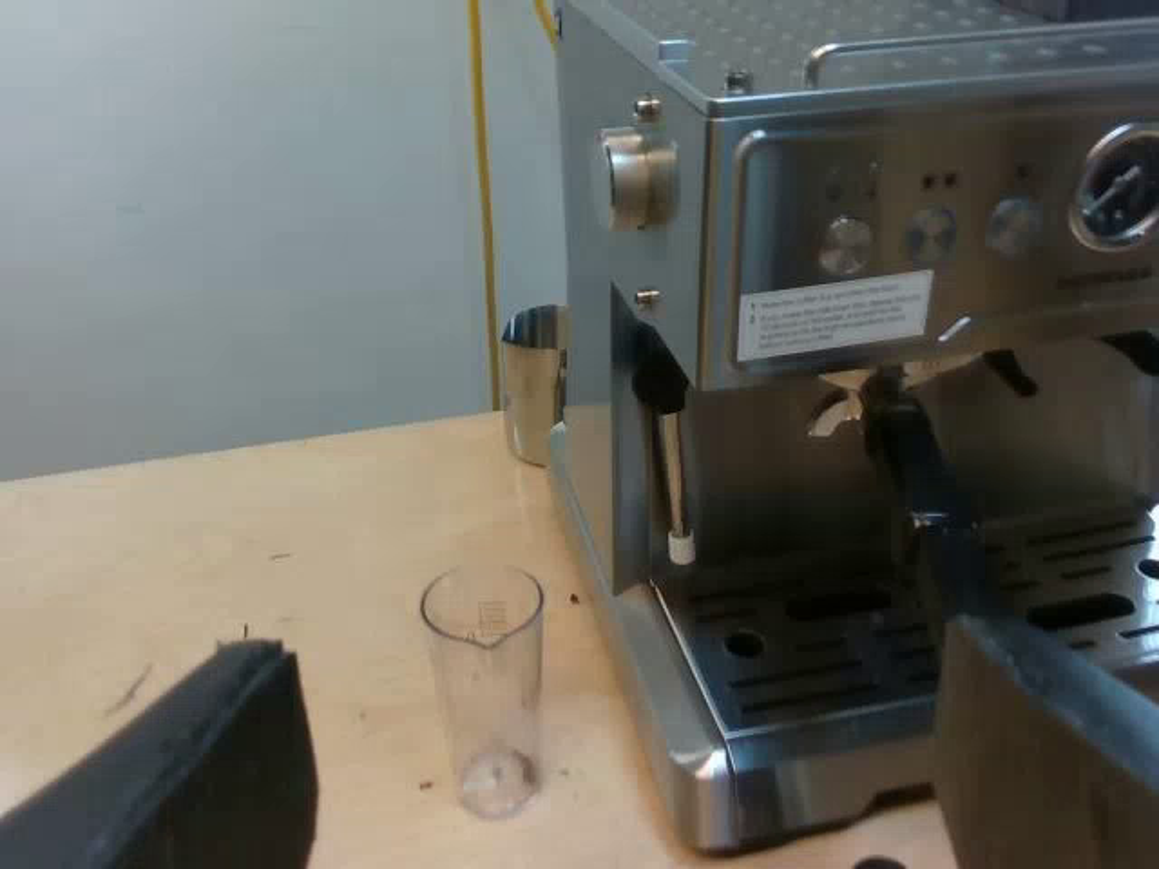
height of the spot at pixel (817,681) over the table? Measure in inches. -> 2.2
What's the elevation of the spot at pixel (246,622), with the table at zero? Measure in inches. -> 0.0
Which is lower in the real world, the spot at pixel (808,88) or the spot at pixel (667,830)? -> spot at pixel (667,830)
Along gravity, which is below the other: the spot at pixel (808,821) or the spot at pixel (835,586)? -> spot at pixel (808,821)
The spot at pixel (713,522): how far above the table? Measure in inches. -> 3.4
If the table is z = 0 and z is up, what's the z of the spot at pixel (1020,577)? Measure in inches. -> 2.2
